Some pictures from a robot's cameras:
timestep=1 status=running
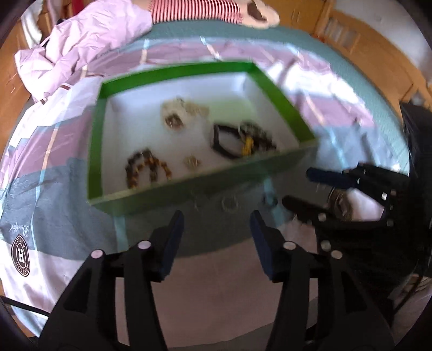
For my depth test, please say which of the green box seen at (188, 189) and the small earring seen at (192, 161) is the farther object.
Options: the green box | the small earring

the small earring

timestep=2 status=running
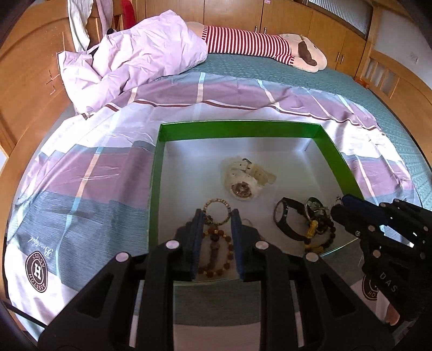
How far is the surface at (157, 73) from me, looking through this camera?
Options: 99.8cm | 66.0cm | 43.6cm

43.6cm

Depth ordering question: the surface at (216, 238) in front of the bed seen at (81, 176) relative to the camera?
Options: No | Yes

Yes

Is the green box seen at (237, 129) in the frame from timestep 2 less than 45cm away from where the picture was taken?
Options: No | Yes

Yes

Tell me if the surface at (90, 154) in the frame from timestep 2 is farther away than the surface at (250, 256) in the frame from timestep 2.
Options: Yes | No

Yes

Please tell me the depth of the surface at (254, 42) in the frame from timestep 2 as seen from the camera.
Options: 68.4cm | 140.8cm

68.4cm

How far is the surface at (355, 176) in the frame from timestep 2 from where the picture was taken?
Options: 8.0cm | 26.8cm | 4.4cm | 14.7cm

26.8cm

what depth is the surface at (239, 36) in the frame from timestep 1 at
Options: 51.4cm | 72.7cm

51.4cm

